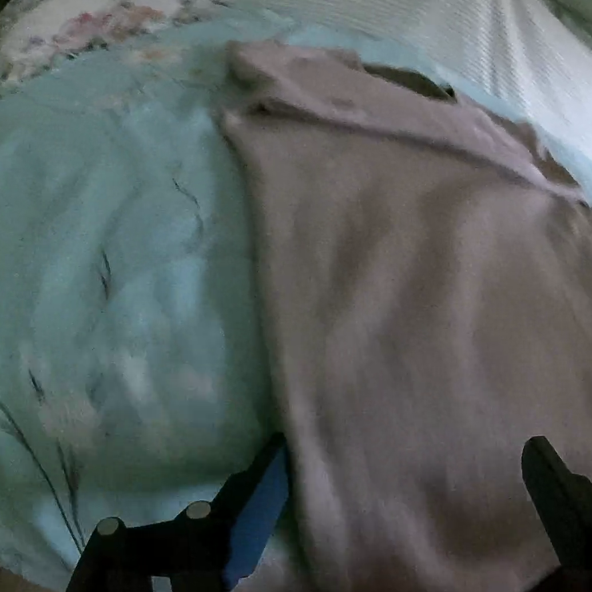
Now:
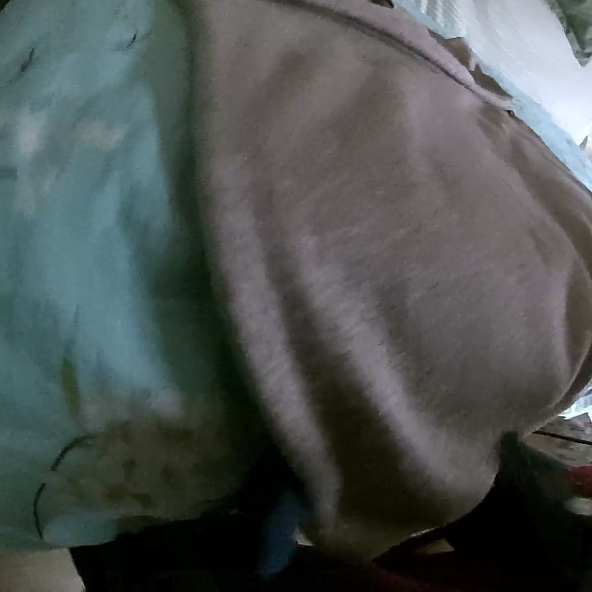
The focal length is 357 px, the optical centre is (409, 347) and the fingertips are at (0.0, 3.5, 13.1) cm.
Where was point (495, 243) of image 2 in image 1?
[544, 402]
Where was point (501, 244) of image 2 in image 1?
[550, 402]
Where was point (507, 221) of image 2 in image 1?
[560, 370]
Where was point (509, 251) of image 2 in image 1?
[557, 410]
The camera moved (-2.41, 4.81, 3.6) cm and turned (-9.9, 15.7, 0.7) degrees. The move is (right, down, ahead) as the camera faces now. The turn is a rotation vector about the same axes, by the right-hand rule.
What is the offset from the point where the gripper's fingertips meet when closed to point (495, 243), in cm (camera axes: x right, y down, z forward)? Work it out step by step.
Same point in image 1: (544, 402)
Lens distortion: too large to triangulate
Depth ≈ 15.4 cm
Right of the camera ≈ 3.9 cm
Down from the camera ≈ -4.7 cm
Offset = (right, down, depth) − fingertips = (3.9, -4.7, 15.4) − (0.0, 3.5, 13.1) = (3.9, -8.2, 2.3) cm
Would closing now pinch that exact spot? no
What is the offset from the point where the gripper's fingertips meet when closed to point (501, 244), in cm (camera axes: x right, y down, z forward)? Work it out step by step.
Same point in image 1: (550, 402)
Lens distortion: too large to triangulate
Depth ≈ 15.7 cm
Right of the camera ≈ 4.2 cm
Down from the camera ≈ -4.8 cm
Offset = (right, down, depth) − fingertips = (4.2, -4.8, 15.7) − (0.0, 3.5, 13.1) = (4.2, -8.3, 2.6) cm
Would closing now pinch that exact spot? no
